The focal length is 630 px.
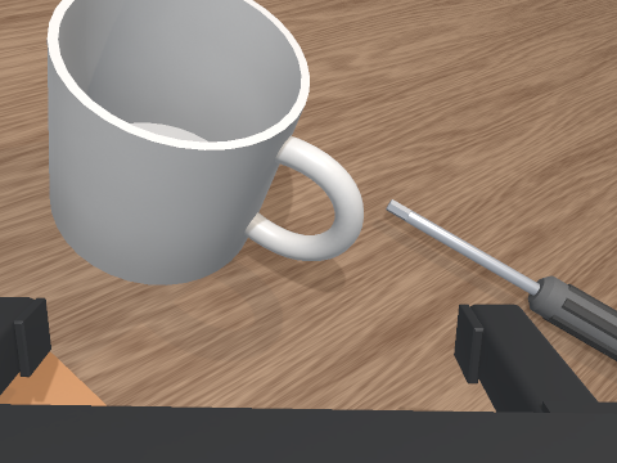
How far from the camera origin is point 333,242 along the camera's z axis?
221 millimetres

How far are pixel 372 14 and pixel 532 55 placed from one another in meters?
0.114

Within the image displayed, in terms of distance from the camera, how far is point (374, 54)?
36.3 centimetres

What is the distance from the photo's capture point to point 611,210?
0.349m

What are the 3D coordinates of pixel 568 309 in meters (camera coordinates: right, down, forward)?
(0.112, 0.033, 0.273)

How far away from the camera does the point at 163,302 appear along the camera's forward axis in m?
0.232

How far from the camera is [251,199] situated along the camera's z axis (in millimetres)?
216

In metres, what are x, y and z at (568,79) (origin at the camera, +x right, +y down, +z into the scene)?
(0.170, -0.100, 0.415)

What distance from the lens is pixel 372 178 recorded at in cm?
30.4

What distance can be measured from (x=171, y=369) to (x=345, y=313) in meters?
0.074

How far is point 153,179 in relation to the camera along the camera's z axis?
18.5cm

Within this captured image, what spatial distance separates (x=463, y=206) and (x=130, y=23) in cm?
17.8

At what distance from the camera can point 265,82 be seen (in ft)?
0.776

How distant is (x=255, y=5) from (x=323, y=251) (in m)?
0.091

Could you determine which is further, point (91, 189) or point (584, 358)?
point (584, 358)
